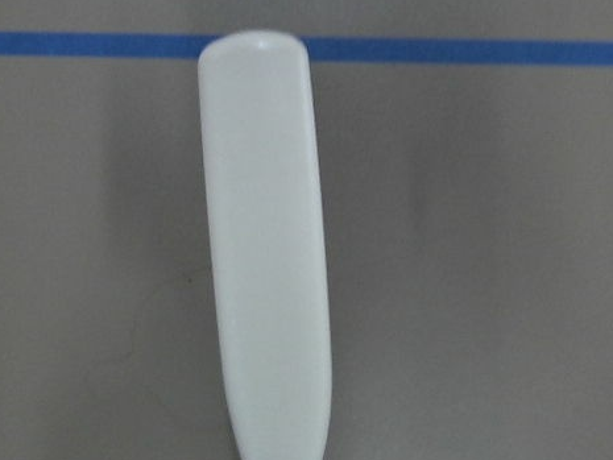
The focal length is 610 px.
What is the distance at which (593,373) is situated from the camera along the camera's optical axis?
263 millimetres

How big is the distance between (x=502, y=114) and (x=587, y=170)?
42 millimetres

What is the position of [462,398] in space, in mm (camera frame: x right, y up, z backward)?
(66, -71, -264)

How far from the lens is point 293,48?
20.4 cm

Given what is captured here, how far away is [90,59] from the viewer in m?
0.254

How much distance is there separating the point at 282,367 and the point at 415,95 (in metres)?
0.125

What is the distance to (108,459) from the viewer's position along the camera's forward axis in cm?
26.6

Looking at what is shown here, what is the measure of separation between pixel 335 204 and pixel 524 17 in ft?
0.359

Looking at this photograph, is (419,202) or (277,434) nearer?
(277,434)

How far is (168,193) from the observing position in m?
0.258

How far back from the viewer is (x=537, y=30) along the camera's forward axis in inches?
9.98

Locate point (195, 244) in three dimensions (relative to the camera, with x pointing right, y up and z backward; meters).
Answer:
(-0.048, -0.006, -0.260)

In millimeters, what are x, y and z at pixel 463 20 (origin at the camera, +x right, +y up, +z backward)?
(65, 87, -253)

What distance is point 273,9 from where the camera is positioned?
0.829ft

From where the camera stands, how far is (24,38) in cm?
25.3

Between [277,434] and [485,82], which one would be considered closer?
[277,434]

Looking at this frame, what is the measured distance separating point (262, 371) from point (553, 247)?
0.443 ft

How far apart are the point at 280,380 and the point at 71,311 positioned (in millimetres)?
108

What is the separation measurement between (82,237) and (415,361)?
152 millimetres

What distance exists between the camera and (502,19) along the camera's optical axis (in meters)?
0.253

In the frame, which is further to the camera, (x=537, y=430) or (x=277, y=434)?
(x=537, y=430)
